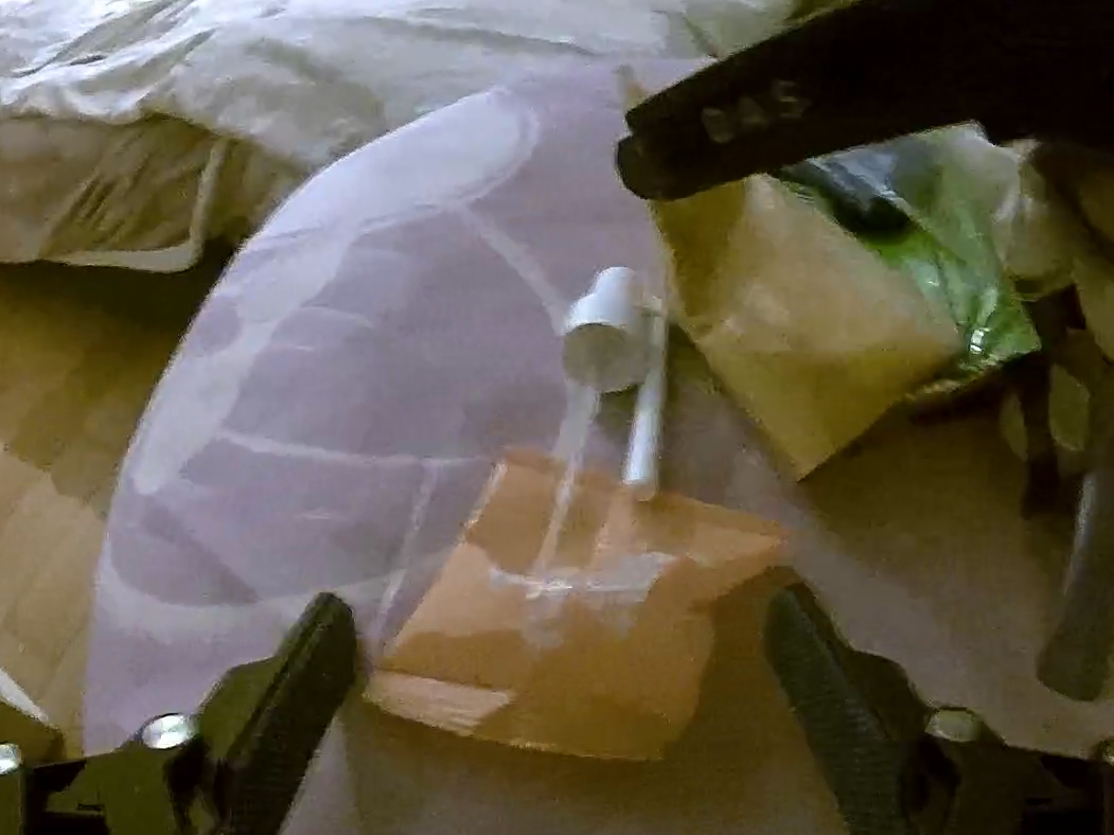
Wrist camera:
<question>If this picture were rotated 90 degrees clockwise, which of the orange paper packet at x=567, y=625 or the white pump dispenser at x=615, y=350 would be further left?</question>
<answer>the orange paper packet</answer>
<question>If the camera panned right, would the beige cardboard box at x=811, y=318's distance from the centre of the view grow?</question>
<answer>no</answer>
